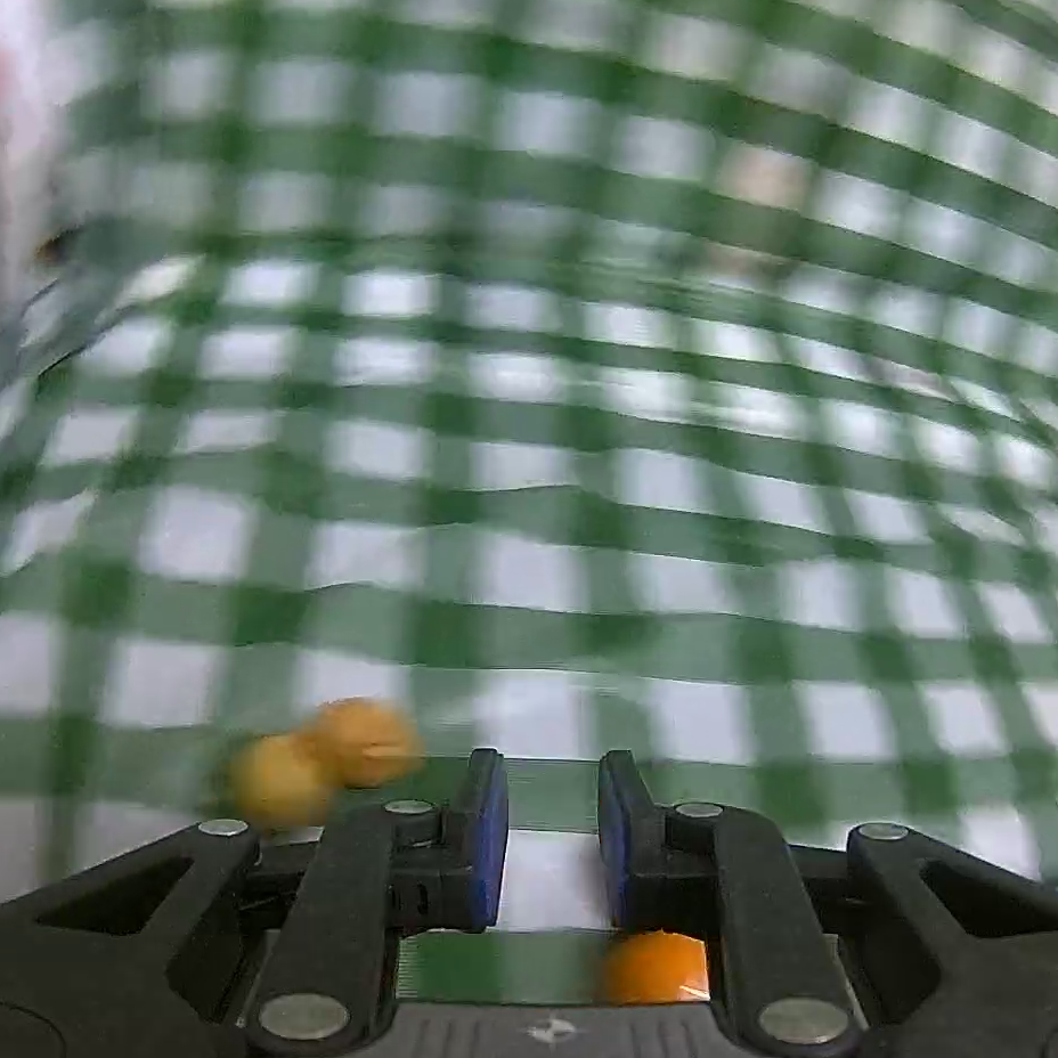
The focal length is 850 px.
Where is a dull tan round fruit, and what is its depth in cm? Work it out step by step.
Location: (368, 742)
Edges: (345, 699), (387, 782)
Size in pixels = √((387 − 345)² + (782 − 699)²) = 93 px
Actual size ≈ 2.6 cm
Depth = focal length × actual size / size in pixels = 850 × 2.6 / 93 = 23.8 cm
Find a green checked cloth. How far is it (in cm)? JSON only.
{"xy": [844, 316], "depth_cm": 47.6}
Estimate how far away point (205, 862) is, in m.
0.09
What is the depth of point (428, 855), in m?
0.10
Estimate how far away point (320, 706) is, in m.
0.25
